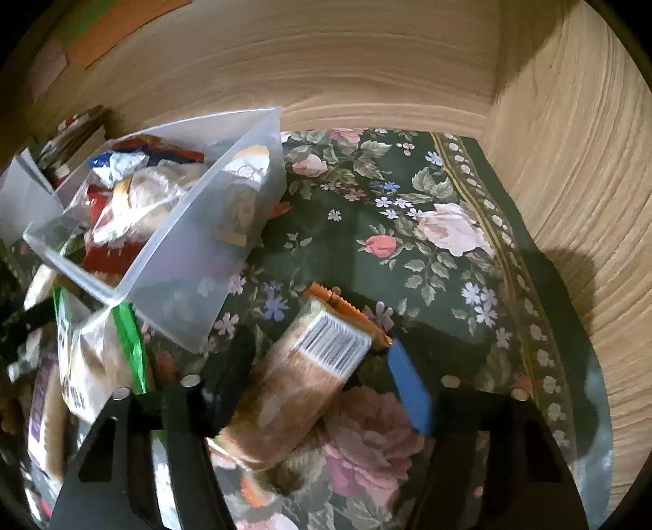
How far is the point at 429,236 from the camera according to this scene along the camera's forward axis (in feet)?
0.50

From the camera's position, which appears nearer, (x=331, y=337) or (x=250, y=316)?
(x=331, y=337)

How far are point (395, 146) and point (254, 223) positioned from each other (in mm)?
161

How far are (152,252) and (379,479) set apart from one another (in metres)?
0.13

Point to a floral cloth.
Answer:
(408, 228)

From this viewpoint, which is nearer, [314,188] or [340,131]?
[314,188]

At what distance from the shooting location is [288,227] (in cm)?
17.2

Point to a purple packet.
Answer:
(41, 412)

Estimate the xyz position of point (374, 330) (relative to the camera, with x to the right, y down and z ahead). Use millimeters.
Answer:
(25, 28, 113)

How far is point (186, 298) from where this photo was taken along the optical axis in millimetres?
108

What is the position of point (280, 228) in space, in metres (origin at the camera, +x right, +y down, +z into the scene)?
(-0.027, -0.029, 0.173)

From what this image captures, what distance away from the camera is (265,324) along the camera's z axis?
0.13 m

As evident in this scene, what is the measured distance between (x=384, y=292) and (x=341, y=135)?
0.18 meters

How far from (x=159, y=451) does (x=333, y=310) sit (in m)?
0.12

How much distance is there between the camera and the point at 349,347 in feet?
0.33

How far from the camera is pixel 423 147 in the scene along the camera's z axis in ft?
0.72

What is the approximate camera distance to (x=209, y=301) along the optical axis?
129 mm

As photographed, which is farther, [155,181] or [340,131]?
[340,131]

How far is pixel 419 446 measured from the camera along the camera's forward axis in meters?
0.09

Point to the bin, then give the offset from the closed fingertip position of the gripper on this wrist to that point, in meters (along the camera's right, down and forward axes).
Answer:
[183, 261], offset (-0.061, -0.040, -0.030)
